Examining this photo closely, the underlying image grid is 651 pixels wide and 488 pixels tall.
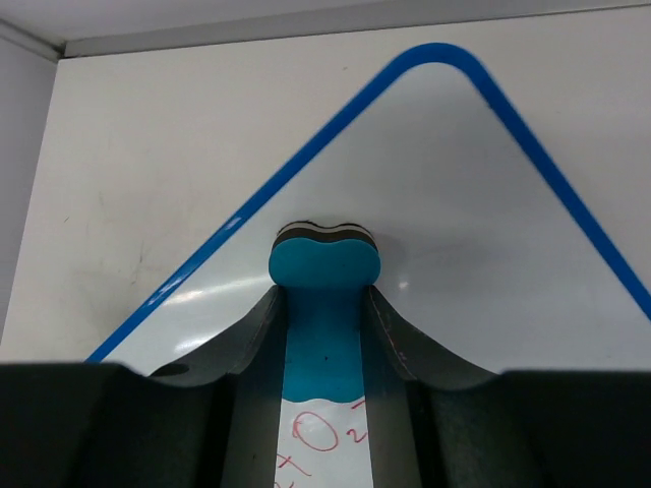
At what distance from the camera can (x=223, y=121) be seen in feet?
1.277

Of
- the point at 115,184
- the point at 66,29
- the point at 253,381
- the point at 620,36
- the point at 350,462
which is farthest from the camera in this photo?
the point at 66,29

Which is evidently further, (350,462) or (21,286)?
(21,286)

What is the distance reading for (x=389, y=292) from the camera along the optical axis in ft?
0.562

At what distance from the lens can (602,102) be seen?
240 millimetres

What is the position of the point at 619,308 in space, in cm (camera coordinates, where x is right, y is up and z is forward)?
(12.6, -2.5, 16.8)

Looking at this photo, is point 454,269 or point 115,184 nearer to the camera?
point 454,269

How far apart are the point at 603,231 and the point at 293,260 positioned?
0.655 feet

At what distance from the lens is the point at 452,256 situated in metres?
0.163

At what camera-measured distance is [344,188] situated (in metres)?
0.154

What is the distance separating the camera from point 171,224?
405mm

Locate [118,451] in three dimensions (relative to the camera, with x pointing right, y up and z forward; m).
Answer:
(-0.017, -0.017, 0.032)

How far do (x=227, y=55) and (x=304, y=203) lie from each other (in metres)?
0.312

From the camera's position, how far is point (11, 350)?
1.749 feet

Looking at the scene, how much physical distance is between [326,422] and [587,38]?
28.2 centimetres

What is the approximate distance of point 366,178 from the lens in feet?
0.497

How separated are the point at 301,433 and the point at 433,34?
291mm

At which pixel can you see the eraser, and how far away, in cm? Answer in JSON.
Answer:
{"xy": [323, 269], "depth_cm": 14.0}
